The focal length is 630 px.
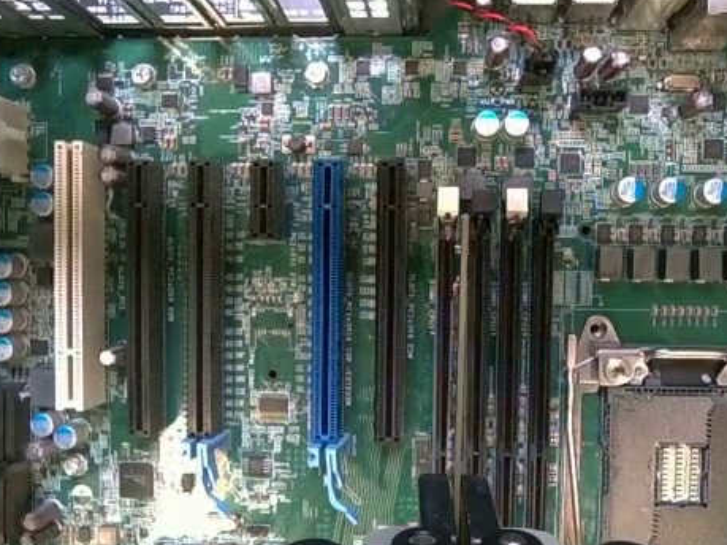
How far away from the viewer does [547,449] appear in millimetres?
197

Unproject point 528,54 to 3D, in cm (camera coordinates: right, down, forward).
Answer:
(5.3, -7.0, 20.0)

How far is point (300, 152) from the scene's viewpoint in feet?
0.689

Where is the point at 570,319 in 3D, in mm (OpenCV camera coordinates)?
(68, 15, 199)

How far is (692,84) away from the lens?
19.3cm

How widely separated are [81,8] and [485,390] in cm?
17.4

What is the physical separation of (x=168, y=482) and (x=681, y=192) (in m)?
0.194

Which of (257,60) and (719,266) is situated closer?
(719,266)

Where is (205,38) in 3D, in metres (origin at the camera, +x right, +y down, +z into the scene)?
(-0.052, -0.078, 0.215)

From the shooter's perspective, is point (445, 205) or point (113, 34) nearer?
point (445, 205)

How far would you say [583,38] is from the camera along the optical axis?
19.9 cm

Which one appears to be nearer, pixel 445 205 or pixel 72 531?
pixel 445 205

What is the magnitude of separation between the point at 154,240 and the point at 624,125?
158 millimetres

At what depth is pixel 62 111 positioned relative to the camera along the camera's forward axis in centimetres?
21.9

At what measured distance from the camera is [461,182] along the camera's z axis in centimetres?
20.2

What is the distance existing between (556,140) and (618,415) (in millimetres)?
92

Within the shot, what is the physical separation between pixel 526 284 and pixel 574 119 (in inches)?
2.19

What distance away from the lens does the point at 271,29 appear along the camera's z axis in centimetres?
20.8

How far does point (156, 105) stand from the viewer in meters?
0.216

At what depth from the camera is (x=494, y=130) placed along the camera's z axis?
0.196 meters

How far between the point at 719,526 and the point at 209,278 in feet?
0.605
